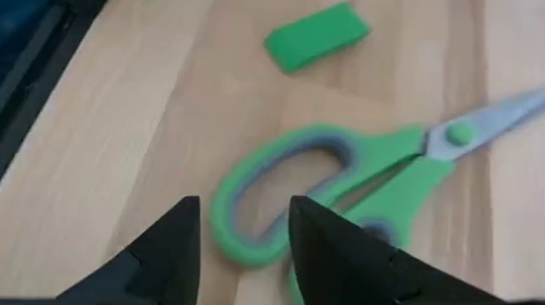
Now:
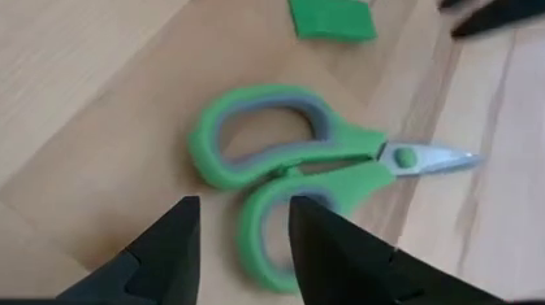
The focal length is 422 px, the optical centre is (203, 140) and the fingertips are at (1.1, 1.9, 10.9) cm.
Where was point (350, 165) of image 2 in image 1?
[396, 173]
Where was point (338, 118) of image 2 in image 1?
[360, 135]
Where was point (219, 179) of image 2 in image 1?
[253, 259]
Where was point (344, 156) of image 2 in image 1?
[383, 169]
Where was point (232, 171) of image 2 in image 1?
[263, 246]
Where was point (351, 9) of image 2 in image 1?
[332, 18]
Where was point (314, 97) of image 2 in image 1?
[324, 128]
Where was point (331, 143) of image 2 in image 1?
[361, 164]
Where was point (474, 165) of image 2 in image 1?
out of view
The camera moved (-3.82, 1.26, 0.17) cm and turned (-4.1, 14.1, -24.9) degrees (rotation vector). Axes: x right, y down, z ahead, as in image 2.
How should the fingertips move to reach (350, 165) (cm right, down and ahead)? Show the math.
Match in image 1: (396, 173)
Lens distortion: small
Corrected for the turn = (396, 173) rotated by (4.1, -14.1, 24.9) degrees = (261, 193)
Parallax in x = 261 - 350 = -89 px
Pixels from centre = 261 - 203 = 58 px
Depth = (focal length * move right - pixels from centre * move ahead) / parallax = (422 * (-3.82) - 58 * 0.17) / (-89) = (-1612.04 - 9.86) / (-89) = -1621.9 / (-89) = 18.2 cm
Right of the camera = (x - centre x) * depth / focal length = (350 - 203) * 18.2 / 422 = 6.3 cm
Down from the camera = (y - centre y) * depth / focal length = (165 - 140) * 18.2 / 422 = 1.1 cm
Offset = (right, down, depth) - fingertips = (6.3, 1.1, 18.2) - (1.1, 1.9, 10.9) = (5.2, -0.8, 7.3) cm
Between the fingers? no
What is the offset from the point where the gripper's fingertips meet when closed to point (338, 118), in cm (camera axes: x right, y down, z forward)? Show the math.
Match in image 1: (360, 135)
Lens distortion: small
Corrected for the turn = (360, 135) rotated by (4.1, -14.1, 24.9) degrees = (247, 148)
Parallax in x = 247 - 338 = -91 px
Pixels from centre = 247 - 203 = 44 px
Depth = (focal length * move right - pixels from centre * move ahead) / parallax = (422 * (-3.82) - 44 * 0.17) / (-91) = (-1612.04 - 7.48) / (-91) = -1619.52 / (-91) = 17.8 cm
Right of the camera = (x - centre x) * depth / focal length = (338 - 203) * 17.8 / 422 = 5.7 cm
Down from the camera = (y - centre y) * depth / focal length = (118 - 140) * 17.8 / 422 = -0.9 cm
Offset = (right, down, depth) - fingertips = (5.7, -0.9, 17.8) - (1.1, 1.9, 10.9) = (4.6, -2.8, 6.9) cm
Between the fingers? no
